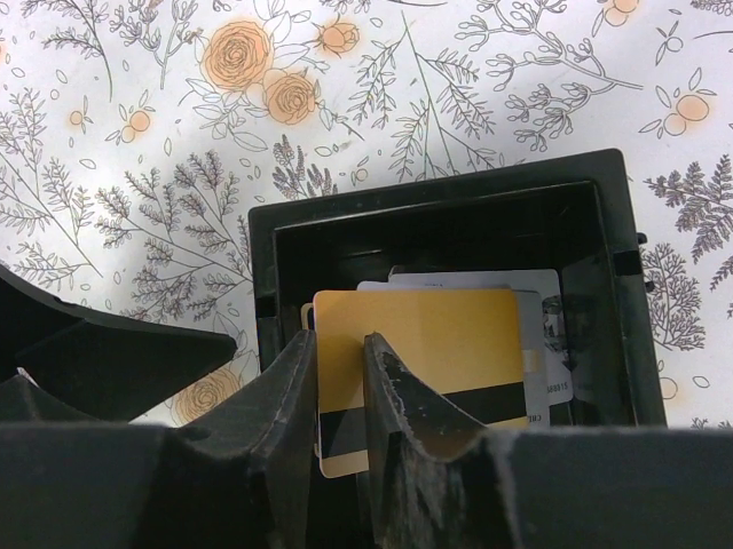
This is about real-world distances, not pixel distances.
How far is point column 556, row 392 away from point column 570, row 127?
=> 11.9 centimeters.
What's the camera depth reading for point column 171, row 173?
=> 26.2 centimeters.
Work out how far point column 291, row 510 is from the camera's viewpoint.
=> 8.4 centimeters.
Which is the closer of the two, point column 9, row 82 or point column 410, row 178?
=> Point column 410, row 178.
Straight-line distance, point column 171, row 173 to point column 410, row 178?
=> 12.8 centimeters.
